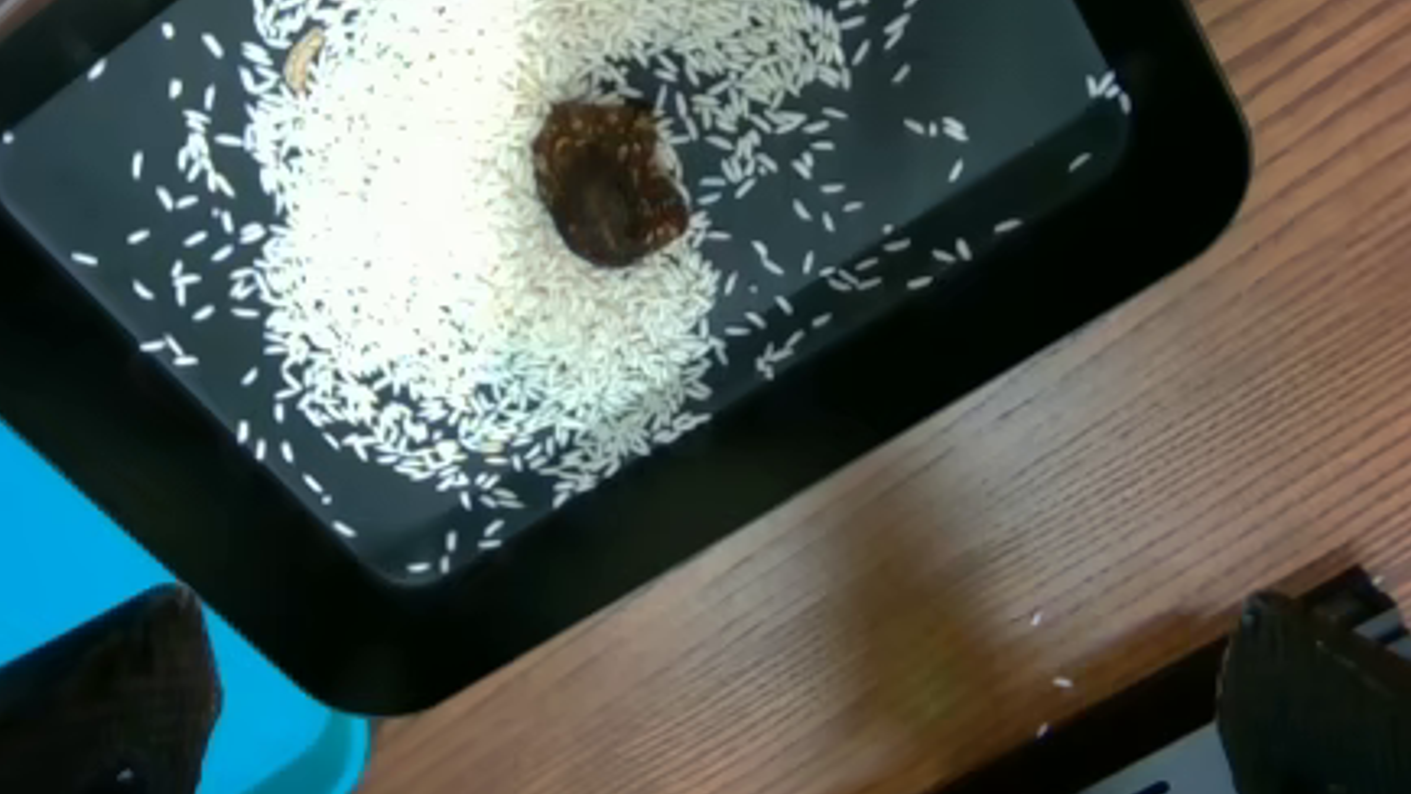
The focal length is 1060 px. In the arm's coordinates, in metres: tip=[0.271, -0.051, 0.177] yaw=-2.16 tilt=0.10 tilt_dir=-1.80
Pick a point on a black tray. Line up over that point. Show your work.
Black tray: at (385, 639)
Spot straight below the gripper: (651, 124)
Gap right in the picture ≈ -0.080 m
Gap up in the picture ≈ -0.148 m
Picture right, in the arm's axes = (cos(yaw), sin(yaw)) = (cos(-2.16), sin(-2.16)) = (-0.556, -0.831)
Picture up, in the arm's axes = (-sin(yaw), cos(yaw)) = (0.831, -0.556)
Move = gap right · picture right + gap up · picture up = -0.080 · (-0.556, -0.831) + (-0.148) · (0.831, -0.556) = (-0.079, 0.149) m
Goal = tip + move = (0.271, -0.051) + (-0.079, 0.149) = (0.192, 0.098) m
Distance to move = √((-0.079)² + 0.149²) = 0.169 m
Lined up before moving (within 0.02 m)? 0.169 ≥ 0.02, so no
